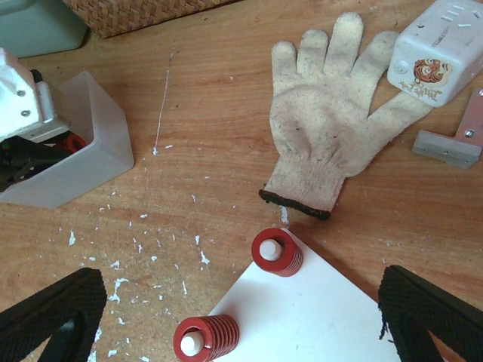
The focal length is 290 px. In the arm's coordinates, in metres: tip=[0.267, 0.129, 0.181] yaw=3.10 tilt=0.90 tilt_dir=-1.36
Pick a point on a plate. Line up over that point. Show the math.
Plate: at (317, 317)
Spot straight below the gripper: (304, 292)
Offset right in the image ≈ 0.009 m
Offset up in the image ≈ -0.018 m
Image right, in the arm's axes = (cos(yaw), sin(yaw)) = (cos(3.10), sin(3.10)) = (-0.999, 0.042)
Image up, in the arm's axes = (-sin(yaw), cos(yaw)) = (-0.042, -0.999)
Move = offset right × image right + offset up × image up = 0.009 × (-0.999, 0.042) + (-0.018) × (-0.042, -0.999) = (-0.008, 0.018) m
Goal = tip + move = (0.267, 0.129) + (-0.008, 0.018) = (0.259, 0.147) m
Distance to move = √((-0.008)² + 0.018²) = 0.01970 m
Already lined up (within 0.02 m)? 0.01970 < 0.02, so yes
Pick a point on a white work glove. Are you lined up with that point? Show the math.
White work glove: at (324, 128)
Spot straight below the gripper: (304, 292)
Offset right in the image ≈ 0.031 m
Offset up in the image ≈ 0.145 m
Image right, in the arm's axes = (cos(yaw), sin(yaw)) = (cos(3.10), sin(3.10)) = (-0.999, 0.042)
Image up, in the arm's axes = (-sin(yaw), cos(yaw)) = (-0.042, -0.999)
Move = offset right × image right + offset up × image up = 0.031 × (-0.999, 0.042) + 0.145 × (-0.042, -0.999) = (-0.037, -0.144) m
Goal = tip + move = (0.267, 0.129) + (-0.037, -0.144) = (0.230, -0.015) m
Distance to move = √((-0.037)² + (-0.144)²) = 0.149 m
Lined up (within 0.02 m)? 0.149 ≥ 0.02, so no
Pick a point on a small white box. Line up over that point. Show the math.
Small white box: at (441, 48)
Spot straight below the gripper: (304, 292)
Offset right in the image ≈ 0.122 m
Offset up in the image ≈ 0.165 m
Image right, in the arm's axes = (cos(yaw), sin(yaw)) = (cos(3.10), sin(3.10)) = (-0.999, 0.042)
Image up, in the arm's axes = (-sin(yaw), cos(yaw)) = (-0.042, -0.999)
Move = offset right × image right + offset up × image up = 0.122 × (-0.999, 0.042) + 0.165 × (-0.042, -0.999) = (-0.129, -0.160) m
Goal = tip + move = (0.267, 0.129) + (-0.129, -0.160) = (0.138, -0.031) m
Distance to move = √((-0.129)² + (-0.160)²) = 0.206 m
Already lined up (within 0.02 m)? 0.206 ≥ 0.02, so no
